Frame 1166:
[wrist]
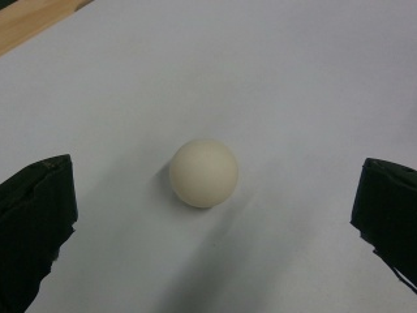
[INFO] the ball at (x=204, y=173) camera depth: 6 in
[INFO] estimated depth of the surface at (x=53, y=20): 12 in
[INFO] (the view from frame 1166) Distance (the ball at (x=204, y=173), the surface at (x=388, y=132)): 6 in
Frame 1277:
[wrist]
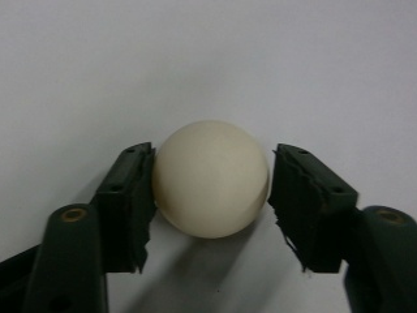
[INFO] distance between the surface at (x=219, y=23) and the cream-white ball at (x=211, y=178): 4 in
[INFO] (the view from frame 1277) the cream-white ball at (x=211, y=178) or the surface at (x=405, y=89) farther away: the surface at (x=405, y=89)
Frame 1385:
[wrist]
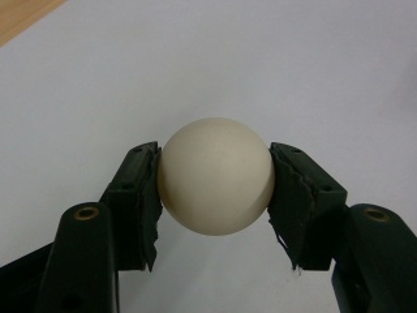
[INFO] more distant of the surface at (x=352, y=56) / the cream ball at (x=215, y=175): the surface at (x=352, y=56)
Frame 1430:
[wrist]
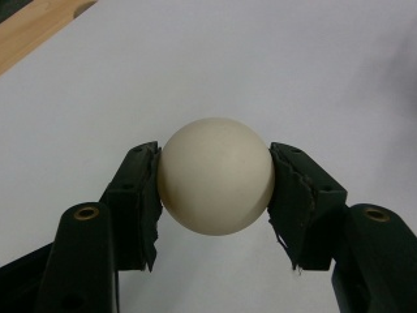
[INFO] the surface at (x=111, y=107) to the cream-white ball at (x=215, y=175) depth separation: 8 in
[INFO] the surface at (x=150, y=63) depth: 12 in
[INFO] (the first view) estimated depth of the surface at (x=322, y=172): 8 in
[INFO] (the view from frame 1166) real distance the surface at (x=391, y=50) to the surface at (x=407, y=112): 3 in
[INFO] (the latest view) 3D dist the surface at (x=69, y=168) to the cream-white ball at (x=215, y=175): 8 in
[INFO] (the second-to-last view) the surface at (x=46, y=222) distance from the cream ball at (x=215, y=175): 6 in
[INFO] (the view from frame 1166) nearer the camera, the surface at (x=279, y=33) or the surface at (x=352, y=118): the surface at (x=352, y=118)
